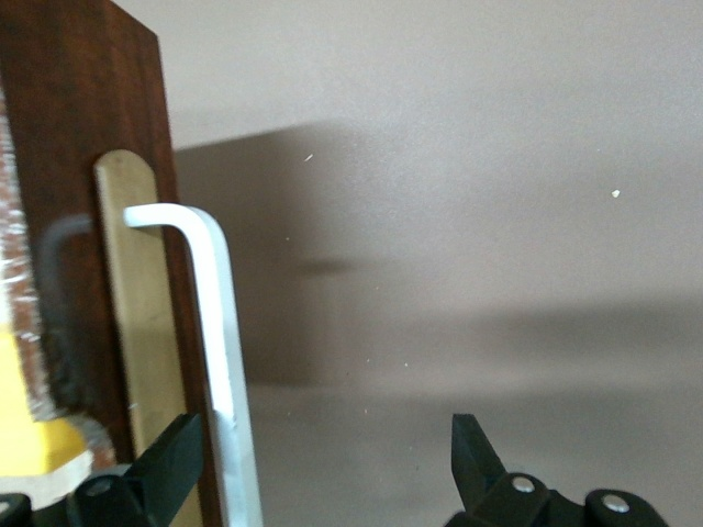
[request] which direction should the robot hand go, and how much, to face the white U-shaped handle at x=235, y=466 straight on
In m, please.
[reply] Left by 0.03 meters, down by 0.01 meters
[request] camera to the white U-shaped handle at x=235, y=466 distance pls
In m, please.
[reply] About 0.15 meters
